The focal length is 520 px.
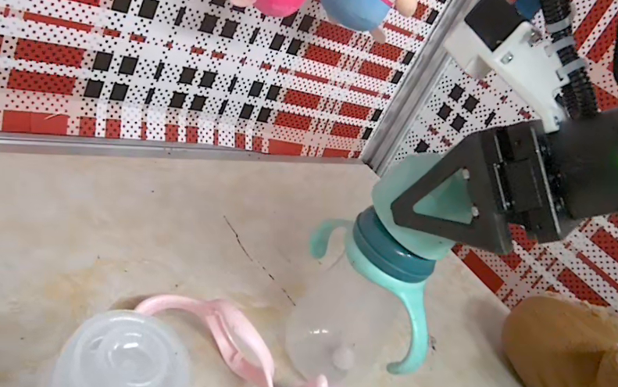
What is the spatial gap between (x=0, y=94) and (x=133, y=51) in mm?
144

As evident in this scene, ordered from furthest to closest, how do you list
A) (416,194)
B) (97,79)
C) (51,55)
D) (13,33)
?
(97,79), (51,55), (13,33), (416,194)

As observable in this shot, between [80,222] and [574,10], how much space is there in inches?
27.13

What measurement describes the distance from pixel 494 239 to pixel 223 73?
1.530 ft

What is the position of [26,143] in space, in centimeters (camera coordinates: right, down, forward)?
(-29.0, -4.9, 52.0)

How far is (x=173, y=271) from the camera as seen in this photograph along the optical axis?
466 mm

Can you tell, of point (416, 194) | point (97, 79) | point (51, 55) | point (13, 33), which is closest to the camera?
point (416, 194)

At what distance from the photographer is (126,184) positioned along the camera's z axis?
533mm

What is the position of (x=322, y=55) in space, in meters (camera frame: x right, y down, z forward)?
(0.016, -0.189, 0.763)

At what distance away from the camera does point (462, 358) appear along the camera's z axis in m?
0.593

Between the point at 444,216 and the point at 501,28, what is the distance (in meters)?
0.113

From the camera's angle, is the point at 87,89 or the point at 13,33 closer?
the point at 13,33

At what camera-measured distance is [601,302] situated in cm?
73.6

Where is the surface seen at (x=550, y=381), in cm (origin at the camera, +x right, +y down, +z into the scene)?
(25.0, 18.3, 57.3)

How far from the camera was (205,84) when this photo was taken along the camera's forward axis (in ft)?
2.196

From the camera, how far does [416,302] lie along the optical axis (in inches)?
15.59

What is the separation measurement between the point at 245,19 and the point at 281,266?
11.50 inches

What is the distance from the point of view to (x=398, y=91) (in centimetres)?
90.4

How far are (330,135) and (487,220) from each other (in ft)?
1.950

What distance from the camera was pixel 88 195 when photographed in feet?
1.597

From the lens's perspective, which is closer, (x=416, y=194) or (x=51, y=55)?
(x=416, y=194)

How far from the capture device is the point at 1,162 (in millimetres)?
462
